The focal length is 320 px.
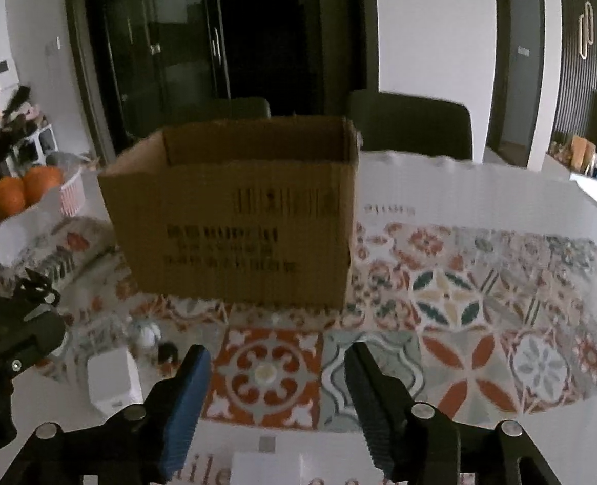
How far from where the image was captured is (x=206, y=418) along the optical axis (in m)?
0.214

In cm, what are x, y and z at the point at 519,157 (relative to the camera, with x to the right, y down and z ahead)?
(228.7, -91.7, 259.6)

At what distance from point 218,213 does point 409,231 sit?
27.2 centimetres

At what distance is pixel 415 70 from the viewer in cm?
122.5

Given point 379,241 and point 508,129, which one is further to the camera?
point 508,129

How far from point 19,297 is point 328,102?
1.651 m

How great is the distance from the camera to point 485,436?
6.1 cm

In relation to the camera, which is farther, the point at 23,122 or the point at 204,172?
the point at 23,122

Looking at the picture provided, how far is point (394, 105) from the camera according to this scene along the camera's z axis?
78.4 centimetres

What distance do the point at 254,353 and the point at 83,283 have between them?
0.264 metres

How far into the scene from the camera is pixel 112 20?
3.875 ft

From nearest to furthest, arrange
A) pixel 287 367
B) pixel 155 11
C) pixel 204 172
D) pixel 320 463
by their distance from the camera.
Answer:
pixel 320 463 < pixel 204 172 < pixel 287 367 < pixel 155 11

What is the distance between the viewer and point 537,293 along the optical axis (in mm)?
308

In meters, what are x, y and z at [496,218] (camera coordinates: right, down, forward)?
(0.325, -0.045, 0.444)

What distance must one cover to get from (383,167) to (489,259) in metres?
0.301

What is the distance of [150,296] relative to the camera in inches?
12.87

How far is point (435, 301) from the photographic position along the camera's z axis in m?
0.310

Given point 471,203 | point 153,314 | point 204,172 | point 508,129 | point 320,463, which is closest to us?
point 320,463

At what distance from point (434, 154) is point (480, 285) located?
565mm

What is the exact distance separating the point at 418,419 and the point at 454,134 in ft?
2.872

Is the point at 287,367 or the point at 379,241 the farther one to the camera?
the point at 379,241

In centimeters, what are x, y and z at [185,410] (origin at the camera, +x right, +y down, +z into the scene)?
(-3.1, 4.6, 7.4)

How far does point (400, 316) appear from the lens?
296 millimetres
